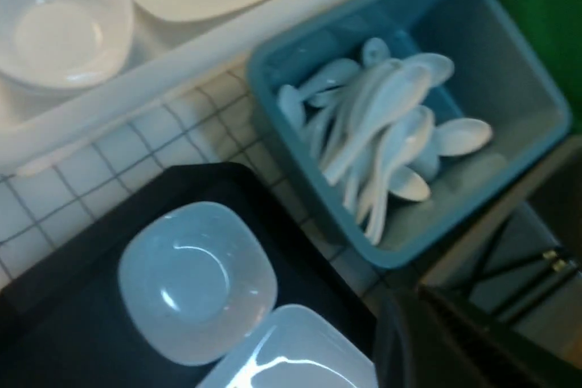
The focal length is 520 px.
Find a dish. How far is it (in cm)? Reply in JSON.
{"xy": [198, 286], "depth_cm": 44.9}
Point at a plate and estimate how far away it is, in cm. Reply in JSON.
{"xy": [297, 354], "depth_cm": 46.1}
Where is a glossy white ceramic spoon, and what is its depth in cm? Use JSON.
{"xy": [403, 88], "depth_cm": 50.7}
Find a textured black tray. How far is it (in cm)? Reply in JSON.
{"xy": [61, 340], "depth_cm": 41.0}
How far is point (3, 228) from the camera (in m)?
0.42
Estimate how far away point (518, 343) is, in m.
0.09
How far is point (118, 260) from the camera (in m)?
0.43
